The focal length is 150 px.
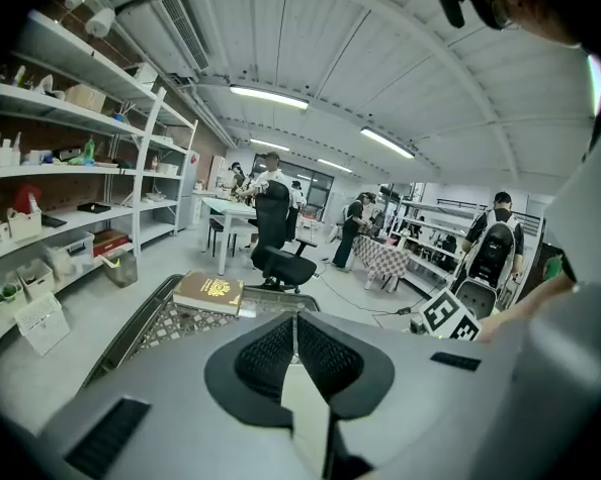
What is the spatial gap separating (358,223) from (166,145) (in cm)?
317.4

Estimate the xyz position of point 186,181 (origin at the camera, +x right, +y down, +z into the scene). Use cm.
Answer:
(-200.5, -103.4, 220.9)

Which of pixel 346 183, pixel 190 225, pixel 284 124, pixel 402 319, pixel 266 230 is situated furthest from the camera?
pixel 346 183

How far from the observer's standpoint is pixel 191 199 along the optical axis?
2.719 m

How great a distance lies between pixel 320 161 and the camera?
4519 mm

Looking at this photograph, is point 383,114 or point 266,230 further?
point 383,114

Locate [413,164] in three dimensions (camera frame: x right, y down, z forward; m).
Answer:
(2.930, -1.945, 3.196)

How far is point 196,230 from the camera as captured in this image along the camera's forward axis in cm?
271.1

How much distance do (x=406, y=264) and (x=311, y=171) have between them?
151.71 inches

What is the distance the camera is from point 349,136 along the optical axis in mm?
3112

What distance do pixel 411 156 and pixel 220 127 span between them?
14.346ft

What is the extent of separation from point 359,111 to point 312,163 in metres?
2.586

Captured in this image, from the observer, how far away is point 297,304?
61.4cm

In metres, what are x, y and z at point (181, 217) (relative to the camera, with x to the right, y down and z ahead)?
(-2.159, -0.398, 2.335)

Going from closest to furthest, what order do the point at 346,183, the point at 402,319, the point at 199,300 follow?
1. the point at 199,300
2. the point at 402,319
3. the point at 346,183

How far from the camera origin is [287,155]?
4.479 meters

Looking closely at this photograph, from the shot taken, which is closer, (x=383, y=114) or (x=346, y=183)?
(x=383, y=114)

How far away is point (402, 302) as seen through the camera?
7.045 ft

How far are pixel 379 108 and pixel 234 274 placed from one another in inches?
129.41

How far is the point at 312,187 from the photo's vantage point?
4812mm

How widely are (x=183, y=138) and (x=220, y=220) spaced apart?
2236 mm

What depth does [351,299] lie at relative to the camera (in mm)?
1960

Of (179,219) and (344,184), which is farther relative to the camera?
(344,184)
